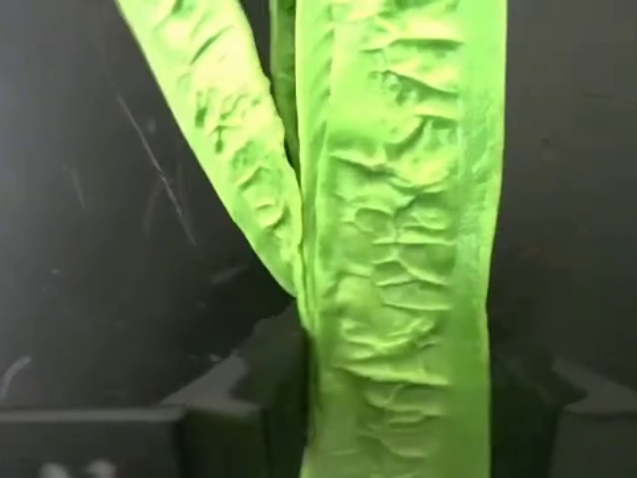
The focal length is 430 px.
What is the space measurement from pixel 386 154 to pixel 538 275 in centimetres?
8.2

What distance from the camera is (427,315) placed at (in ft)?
0.260

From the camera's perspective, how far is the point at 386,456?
0.270ft

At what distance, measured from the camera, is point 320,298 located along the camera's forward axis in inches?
3.22

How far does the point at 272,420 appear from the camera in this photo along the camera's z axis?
0.061 m

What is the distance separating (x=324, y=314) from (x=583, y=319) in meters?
0.097

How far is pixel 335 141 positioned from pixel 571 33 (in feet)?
0.315

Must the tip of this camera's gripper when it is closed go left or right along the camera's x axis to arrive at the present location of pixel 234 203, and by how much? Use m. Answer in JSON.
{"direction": "left", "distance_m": 0.036}

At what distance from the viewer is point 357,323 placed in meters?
0.081

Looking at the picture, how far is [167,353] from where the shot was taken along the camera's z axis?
13.9 cm

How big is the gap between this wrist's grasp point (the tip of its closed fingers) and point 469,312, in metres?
0.032

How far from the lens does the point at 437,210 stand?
3.08 inches

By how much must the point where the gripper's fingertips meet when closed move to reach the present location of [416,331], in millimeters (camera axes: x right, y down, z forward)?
(2, -3, -29)

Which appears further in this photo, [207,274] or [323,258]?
[207,274]

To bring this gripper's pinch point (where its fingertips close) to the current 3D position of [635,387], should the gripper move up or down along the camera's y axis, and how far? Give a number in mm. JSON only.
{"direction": "down", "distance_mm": 28}

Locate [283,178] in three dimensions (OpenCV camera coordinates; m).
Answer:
(-0.008, -0.013, 0.096)

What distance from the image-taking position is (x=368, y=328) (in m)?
0.081

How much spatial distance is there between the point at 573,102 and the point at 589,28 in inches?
0.88

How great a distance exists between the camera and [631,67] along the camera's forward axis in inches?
4.88

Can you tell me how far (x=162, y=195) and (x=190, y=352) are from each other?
5.0 centimetres

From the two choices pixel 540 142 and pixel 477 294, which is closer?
pixel 477 294

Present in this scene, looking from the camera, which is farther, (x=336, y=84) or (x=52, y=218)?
(x=52, y=218)

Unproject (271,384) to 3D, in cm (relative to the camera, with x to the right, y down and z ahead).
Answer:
(-0.7, 2.2, 6.4)

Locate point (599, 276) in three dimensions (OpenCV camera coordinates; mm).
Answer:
(88, 12, 129)
